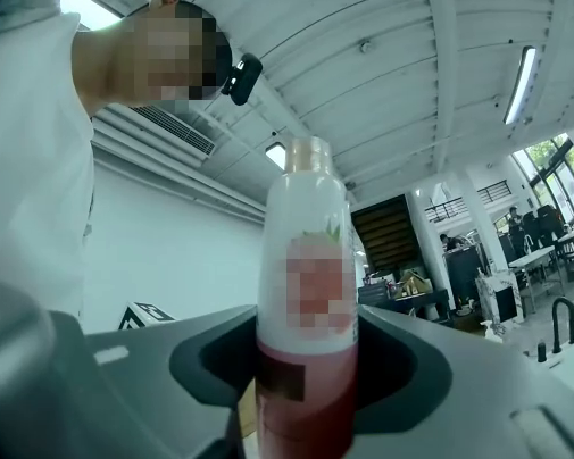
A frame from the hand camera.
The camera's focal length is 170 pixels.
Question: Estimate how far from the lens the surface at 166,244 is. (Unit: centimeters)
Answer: Approx. 184.3 centimeters.

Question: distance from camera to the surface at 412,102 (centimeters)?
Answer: Approx. 136.6 centimeters.

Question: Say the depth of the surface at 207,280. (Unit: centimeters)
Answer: Approx. 213.9 centimeters.

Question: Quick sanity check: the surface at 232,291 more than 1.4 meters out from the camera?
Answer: Yes.

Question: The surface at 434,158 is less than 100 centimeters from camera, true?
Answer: No.

